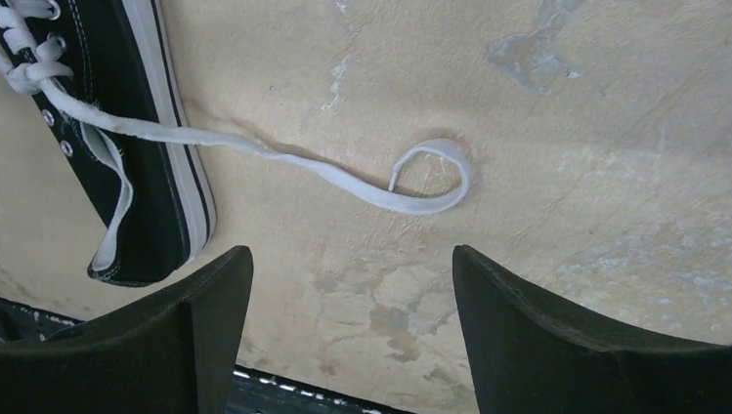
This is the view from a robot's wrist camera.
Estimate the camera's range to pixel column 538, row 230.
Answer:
Roughly 0.208 meters.
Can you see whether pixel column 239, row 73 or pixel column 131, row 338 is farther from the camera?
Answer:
Pixel column 239, row 73 is deeper.
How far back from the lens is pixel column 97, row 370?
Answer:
Depth: 0.060 meters.
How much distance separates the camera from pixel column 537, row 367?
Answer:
I'd say 0.082 meters.
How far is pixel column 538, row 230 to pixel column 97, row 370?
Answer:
Around 0.193 meters.
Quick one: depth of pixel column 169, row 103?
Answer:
The camera is 0.215 meters from pixel column 169, row 103.
